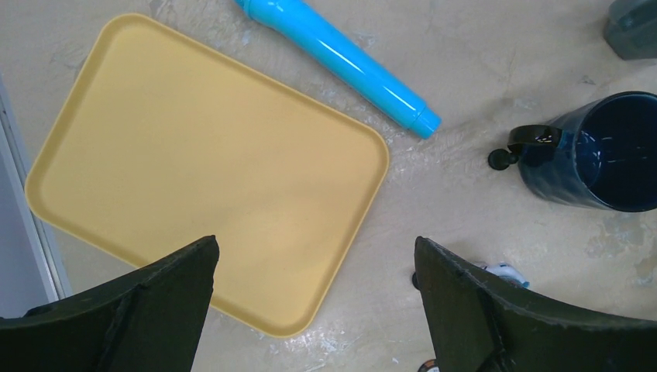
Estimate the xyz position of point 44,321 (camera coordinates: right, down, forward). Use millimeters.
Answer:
(-54, 25, 61)

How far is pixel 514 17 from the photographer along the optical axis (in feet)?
1.073

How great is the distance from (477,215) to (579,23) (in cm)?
21.6

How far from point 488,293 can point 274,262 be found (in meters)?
0.265

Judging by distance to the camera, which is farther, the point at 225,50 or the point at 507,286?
the point at 225,50

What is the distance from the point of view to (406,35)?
32.8 centimetres

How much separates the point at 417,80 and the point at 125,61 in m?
0.291

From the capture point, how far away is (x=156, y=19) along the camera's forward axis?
33.1 centimetres

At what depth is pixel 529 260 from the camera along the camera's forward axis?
32.6cm

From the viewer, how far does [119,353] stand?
78 mm

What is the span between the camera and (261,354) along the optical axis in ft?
1.076

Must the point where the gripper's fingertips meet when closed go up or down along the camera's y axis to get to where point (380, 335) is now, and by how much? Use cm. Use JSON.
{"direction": "down", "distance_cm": 12.1}

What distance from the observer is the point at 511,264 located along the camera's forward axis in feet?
1.071

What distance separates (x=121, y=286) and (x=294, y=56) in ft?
0.943

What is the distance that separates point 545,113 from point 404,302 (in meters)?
0.233

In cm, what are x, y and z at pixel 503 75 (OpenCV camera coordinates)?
(16.9, -11.2, 32.7)

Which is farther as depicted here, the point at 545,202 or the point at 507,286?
the point at 545,202

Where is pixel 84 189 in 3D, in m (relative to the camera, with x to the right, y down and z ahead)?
(-0.248, 0.001, 0.327)

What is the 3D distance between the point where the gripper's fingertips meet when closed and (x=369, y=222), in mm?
185

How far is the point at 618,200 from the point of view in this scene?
27.1cm

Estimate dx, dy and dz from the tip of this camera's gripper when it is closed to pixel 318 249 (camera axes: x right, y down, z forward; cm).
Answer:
(-0.7, 3.5, 17.8)

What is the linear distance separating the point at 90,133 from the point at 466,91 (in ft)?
1.232

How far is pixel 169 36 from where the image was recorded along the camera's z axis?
32.6 cm

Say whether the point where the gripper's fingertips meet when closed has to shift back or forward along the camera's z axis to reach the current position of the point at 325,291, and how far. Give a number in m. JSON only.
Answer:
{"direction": "forward", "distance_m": 0.171}

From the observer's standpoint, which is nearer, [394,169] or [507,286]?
[507,286]
